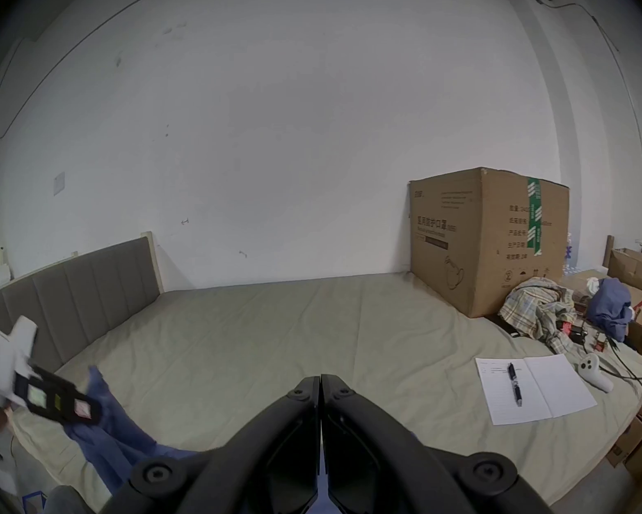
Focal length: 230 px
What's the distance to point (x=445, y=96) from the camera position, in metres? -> 1.008
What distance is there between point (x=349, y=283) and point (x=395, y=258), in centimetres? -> 33.1
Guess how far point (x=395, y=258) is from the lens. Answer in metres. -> 1.246
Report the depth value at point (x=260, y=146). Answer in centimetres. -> 111.0
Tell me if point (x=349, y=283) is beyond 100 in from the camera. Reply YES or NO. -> NO
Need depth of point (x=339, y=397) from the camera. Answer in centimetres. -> 7.7
